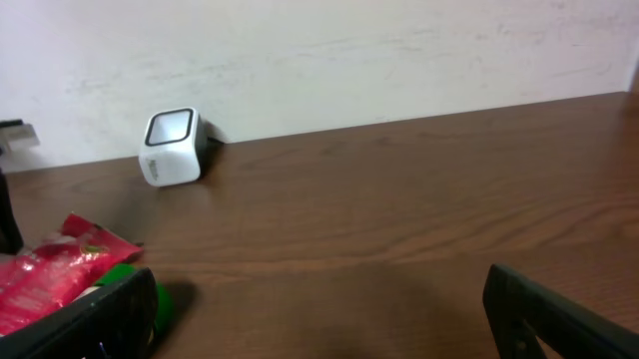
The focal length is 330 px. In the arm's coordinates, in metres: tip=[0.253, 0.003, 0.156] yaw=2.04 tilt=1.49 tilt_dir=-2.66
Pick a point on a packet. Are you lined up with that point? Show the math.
Packet: at (50, 274)
Going straight down, the gripper lands: below the image
Offset right in the image ≈ -0.280 m
Offset up in the image ≈ 0.155 m
Image right, in the arm's axes = (cos(yaw), sin(yaw)) = (cos(2.04), sin(2.04)) = (-0.452, 0.892)
Image up, in the arm's axes = (-sin(yaw), cos(yaw)) = (-0.892, -0.452)
Move = offset right · image right + offset up · image up = -0.280 · (-0.452, 0.892) + 0.155 · (-0.892, -0.452) = (-0.012, -0.320) m
Target = tip + move = (0.253, 0.003) + (-0.012, -0.320) = (0.241, -0.317) m
Length of the move = √((-0.012)² + (-0.320)²) = 0.320 m
Lined up (within 0.02 m)? 0.320 ≥ 0.02, so no
